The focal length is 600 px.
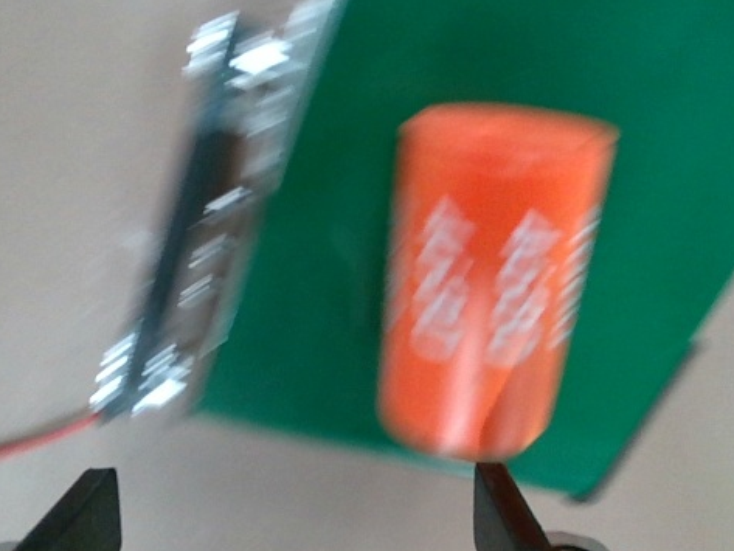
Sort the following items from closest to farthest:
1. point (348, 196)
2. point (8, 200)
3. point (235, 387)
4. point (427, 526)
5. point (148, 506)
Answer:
point (348, 196)
point (235, 387)
point (8, 200)
point (148, 506)
point (427, 526)

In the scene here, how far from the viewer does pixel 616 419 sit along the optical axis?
211 millimetres

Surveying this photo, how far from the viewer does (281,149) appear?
15.5 centimetres

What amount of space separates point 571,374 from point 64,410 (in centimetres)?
20.9

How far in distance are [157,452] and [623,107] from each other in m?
0.24

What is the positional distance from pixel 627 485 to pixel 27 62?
34.1 cm

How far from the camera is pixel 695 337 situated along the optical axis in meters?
0.20

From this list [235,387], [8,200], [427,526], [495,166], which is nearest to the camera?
[495,166]

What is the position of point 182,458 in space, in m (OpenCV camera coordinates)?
(-0.086, 0.085, 0.279)

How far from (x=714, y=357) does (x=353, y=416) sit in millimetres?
201

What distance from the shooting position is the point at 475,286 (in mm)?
153

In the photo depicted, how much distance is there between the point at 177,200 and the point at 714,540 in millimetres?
359

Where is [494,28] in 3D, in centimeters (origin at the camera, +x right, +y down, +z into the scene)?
(3.2, -6.2, 14.9)

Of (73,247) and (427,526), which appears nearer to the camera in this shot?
(73,247)

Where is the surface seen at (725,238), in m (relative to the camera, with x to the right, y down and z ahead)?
(0.107, -0.011, 0.184)

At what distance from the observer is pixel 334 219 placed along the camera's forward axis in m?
0.17

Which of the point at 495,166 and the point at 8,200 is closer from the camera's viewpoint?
the point at 495,166

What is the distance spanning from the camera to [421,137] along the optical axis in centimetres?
15.2

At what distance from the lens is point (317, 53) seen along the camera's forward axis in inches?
5.75

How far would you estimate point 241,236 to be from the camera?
0.17m

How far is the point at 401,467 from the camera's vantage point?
0.30m

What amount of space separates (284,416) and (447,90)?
4.40 inches
